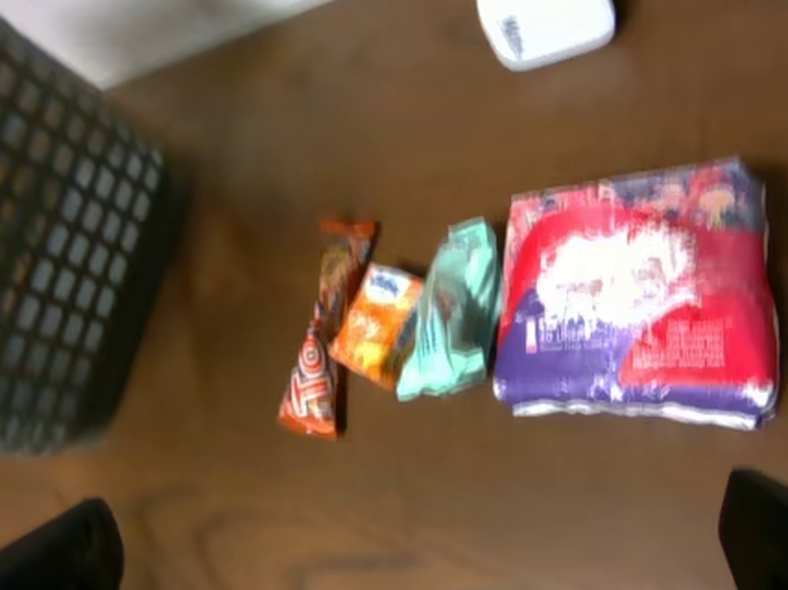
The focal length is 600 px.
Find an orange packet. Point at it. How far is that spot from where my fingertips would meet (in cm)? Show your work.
Where the fingertips would meet: at (401, 534), depth: about 9.5 cm
Orange packet: at (377, 338), depth: about 40.4 cm
Forward = object depth - fingertip depth = 40.4 - 9.5 = 30.9 cm
Right of the fingertips: about -1.7 cm
Down from the fingertips: about -1.9 cm
Straight-line distance = sqrt(forward^2 + right^2 + down^2) = sqrt(30.9^2 + (-1.7)^2 + (-1.9)^2) = 31.0 cm
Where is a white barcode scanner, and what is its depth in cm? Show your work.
Pixel: (549, 23)
Edge pixels: (484, 28), (613, 28)
Apparent span = 613 - 484 = 129 px
Physical span: about 8.9 cm
Distance from the camera = focal length * physical span / apparent span = 600 * 8.9 / 129 = 41.4 cm
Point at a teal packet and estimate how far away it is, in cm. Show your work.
Pixel: (447, 364)
Edge pixels: (438, 393), (482, 220)
Apparent span = sqrt((482 - 438)^2 + (393 - 220)^2) = 179 px
Physical span: about 11.2 cm
Distance from the camera = focal length * physical span / apparent span = 600 * 11.2 / 179 = 37.5 cm
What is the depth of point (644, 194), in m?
0.303
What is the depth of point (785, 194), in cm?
32.1
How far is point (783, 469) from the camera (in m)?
0.279
